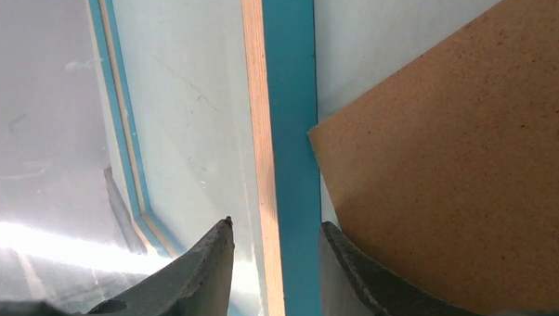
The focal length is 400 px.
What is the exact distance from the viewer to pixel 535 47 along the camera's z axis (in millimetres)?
80

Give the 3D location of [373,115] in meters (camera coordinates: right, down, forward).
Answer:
(0.028, -0.013, 0.121)

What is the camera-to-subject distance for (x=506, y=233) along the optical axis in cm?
9.4

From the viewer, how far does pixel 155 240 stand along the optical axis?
1.380 ft

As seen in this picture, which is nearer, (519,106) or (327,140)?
(519,106)

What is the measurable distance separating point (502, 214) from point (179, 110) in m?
0.230

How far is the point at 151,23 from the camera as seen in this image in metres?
0.294

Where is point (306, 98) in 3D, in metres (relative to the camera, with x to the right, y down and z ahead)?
(0.009, -0.020, 0.136)

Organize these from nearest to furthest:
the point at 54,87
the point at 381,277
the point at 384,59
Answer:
1. the point at 381,277
2. the point at 384,59
3. the point at 54,87

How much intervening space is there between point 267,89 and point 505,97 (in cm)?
6.7

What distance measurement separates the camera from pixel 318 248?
14.0 cm

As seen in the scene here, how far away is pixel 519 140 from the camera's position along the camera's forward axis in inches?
3.40

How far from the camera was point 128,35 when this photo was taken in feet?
1.179

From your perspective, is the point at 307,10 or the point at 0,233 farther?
the point at 0,233

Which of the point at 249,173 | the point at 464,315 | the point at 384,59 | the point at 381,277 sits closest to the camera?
the point at 464,315

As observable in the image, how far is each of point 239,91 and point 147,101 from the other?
186mm

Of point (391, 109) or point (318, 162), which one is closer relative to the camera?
point (391, 109)

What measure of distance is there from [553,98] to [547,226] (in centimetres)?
2.7

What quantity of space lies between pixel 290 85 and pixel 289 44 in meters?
0.013

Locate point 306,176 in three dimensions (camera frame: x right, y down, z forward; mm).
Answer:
(10, 7, 143)

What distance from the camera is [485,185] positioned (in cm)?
9.6

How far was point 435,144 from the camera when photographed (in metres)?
0.106

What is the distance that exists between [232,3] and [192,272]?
0.134 meters
